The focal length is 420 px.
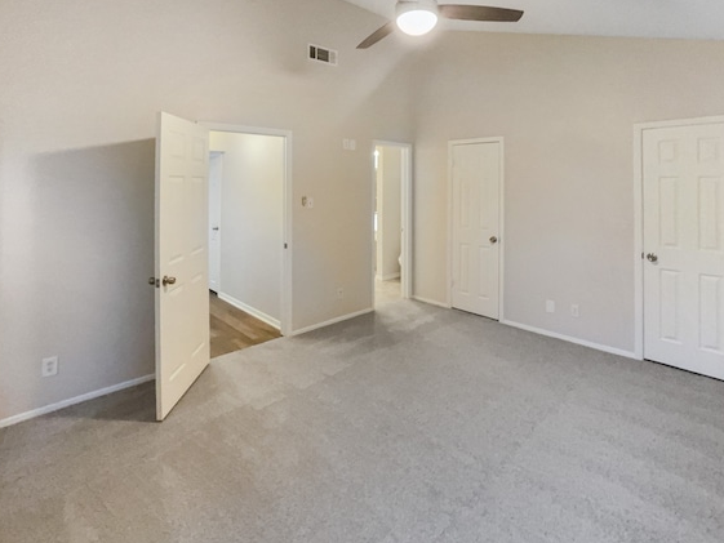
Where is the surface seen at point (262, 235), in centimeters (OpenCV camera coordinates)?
(-116, -42, 495)

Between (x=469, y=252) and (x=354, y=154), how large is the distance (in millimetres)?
1815

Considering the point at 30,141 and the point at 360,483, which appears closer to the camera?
the point at 360,483

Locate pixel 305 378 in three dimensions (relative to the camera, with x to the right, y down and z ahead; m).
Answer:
(-0.46, 0.87, 3.37)

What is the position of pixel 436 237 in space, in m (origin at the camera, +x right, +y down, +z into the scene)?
(1.00, -0.44, 5.51)

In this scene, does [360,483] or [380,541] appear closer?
[380,541]

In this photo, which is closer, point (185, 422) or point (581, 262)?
point (185, 422)

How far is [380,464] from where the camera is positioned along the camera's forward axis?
2.25 metres

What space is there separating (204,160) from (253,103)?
0.85 m

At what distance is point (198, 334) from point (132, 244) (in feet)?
2.79

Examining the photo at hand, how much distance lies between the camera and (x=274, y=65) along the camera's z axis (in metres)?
3.98

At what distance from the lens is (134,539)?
1.77 meters

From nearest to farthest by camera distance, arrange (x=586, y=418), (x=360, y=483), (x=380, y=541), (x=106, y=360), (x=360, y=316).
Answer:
(x=380, y=541) → (x=360, y=483) → (x=586, y=418) → (x=106, y=360) → (x=360, y=316)

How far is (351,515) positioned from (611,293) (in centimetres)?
319

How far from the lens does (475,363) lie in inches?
143

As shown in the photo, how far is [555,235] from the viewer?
166 inches

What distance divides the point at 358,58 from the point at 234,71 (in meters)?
1.57

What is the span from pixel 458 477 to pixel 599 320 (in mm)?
2586

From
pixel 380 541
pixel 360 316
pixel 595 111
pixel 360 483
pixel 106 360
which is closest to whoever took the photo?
pixel 380 541

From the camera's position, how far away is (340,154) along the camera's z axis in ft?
15.3

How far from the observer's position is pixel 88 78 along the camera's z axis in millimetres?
2918

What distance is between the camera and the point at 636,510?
6.13 ft

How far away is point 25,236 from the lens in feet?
9.01
